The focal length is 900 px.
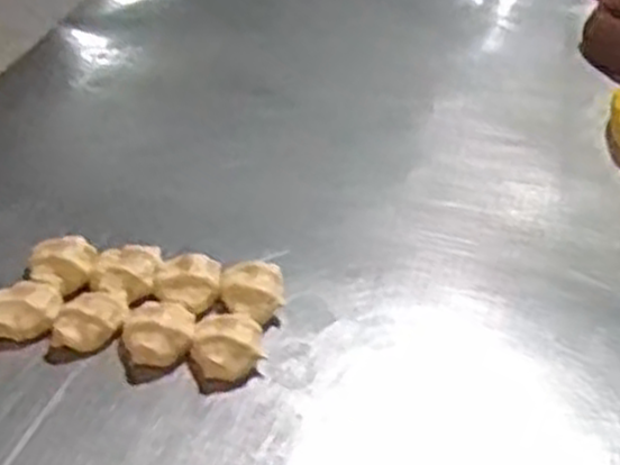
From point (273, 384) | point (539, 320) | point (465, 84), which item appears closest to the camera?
point (273, 384)

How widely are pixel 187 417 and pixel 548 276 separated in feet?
1.286

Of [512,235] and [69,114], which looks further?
[69,114]

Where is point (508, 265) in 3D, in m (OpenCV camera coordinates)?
(0.199, 0.033, 0.900)

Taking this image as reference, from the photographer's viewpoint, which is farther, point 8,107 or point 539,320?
point 8,107

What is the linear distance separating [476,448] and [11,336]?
403mm

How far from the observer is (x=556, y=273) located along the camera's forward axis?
89.8cm

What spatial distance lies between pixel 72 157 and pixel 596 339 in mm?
566

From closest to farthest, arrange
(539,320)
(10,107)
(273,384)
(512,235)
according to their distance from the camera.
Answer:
(273,384)
(539,320)
(512,235)
(10,107)

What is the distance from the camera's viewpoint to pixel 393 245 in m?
0.911

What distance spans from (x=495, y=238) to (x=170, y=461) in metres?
0.425

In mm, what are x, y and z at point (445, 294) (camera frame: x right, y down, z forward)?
(130, 60, 858)

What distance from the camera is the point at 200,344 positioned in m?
0.749

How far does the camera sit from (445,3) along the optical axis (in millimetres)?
1438

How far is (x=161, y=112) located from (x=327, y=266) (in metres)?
0.339

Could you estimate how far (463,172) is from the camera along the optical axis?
3.378 ft

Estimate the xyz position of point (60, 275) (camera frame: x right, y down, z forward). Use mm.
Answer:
(-224, 39, 803)

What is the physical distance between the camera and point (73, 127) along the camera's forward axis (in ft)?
3.339

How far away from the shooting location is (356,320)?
0.819m

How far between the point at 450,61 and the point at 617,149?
0.294m

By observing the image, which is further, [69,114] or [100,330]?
[69,114]

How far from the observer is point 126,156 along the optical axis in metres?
0.983

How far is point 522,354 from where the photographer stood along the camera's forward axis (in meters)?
0.801
